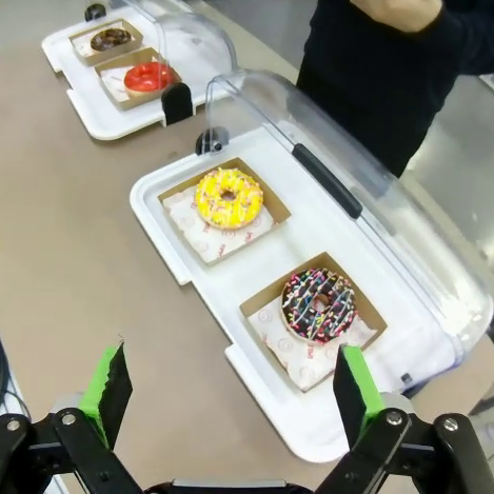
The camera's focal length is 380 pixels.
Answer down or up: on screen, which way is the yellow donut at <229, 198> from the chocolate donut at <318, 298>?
up
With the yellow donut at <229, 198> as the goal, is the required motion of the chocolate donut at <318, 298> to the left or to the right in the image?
left
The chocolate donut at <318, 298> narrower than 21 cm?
yes
